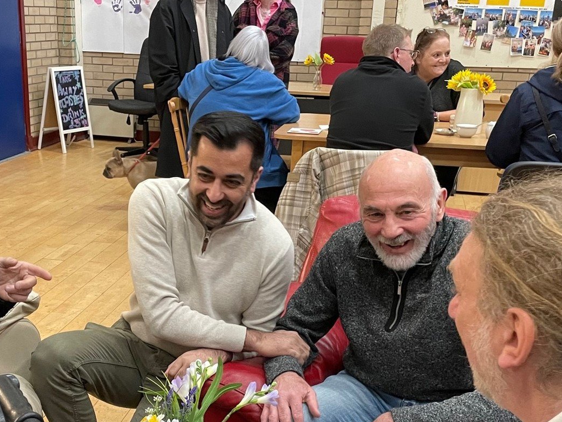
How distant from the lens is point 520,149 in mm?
3645

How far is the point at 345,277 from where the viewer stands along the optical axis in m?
2.00

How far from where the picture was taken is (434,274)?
1927 mm

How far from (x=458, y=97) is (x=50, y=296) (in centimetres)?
274

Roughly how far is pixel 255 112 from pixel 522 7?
4.24 m

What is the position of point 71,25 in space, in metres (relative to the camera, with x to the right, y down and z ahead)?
(-2.16, -1.91, 7.77)

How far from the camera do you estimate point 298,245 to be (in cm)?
291

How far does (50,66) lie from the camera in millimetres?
7586

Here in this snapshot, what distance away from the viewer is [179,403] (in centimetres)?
141

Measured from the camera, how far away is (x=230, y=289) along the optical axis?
6.90 ft

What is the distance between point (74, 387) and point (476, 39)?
6.04 meters

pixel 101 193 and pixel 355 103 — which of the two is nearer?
pixel 355 103

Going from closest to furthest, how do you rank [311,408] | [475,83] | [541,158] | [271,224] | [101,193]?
[311,408]
[271,224]
[541,158]
[475,83]
[101,193]

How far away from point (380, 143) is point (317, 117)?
1.17 metres

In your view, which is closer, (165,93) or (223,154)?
(223,154)

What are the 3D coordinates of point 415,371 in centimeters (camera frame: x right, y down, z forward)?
(34, 40, 191)

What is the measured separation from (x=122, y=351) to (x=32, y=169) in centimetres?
475

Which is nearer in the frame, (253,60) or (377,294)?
(377,294)

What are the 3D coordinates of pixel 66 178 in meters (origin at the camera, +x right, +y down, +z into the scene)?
(-1.81, -0.28, 6.24)

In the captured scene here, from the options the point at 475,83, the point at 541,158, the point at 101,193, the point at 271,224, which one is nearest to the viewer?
the point at 271,224

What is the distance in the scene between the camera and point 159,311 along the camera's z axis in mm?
2019

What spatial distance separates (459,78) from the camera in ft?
13.7

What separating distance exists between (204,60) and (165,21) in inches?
12.9
